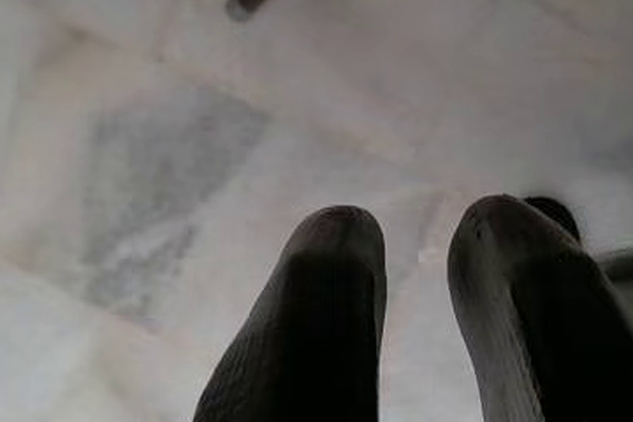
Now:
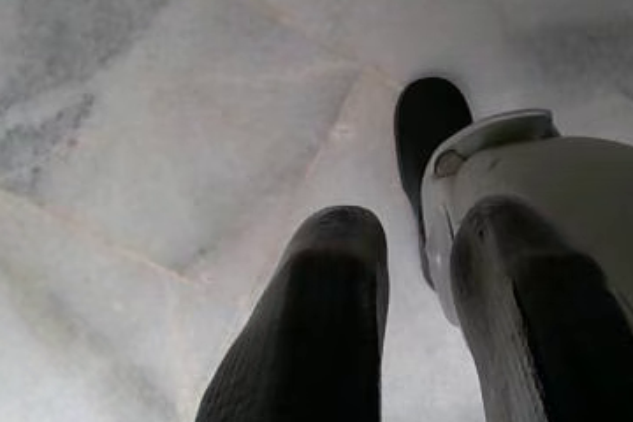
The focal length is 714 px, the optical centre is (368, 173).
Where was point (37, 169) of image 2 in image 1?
[146, 297]
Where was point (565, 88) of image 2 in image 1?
out of view
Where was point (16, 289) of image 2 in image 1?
[128, 410]
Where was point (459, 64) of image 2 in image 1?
[541, 182]
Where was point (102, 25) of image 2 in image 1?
[202, 162]
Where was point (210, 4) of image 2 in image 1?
[298, 138]
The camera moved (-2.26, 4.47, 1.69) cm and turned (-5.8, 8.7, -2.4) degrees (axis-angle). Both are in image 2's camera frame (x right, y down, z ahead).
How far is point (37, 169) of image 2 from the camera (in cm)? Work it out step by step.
In image 1: (146, 297)
Lens distortion: small
With the camera's turn undone = (146, 297) rotated by (5.8, -8.7, 2.4) degrees = (20, 217)
Disparity in y = 217 − 169 = 48 px
Pixels from centre = 217 − 173 = 44 px
Depth = (focal length × move down − pixels from centre × move ahead) ÷ disparity = (714 × 4.47 − 44 × 1.69) ÷ 48 = (3191.58 − 74.36) ÷ 48 = 3117.22 ÷ 48 = 64.9 cm
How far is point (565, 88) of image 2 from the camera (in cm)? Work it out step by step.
In image 1: out of view, so can't triangulate
Estimated depth ≈ 63.3 cm
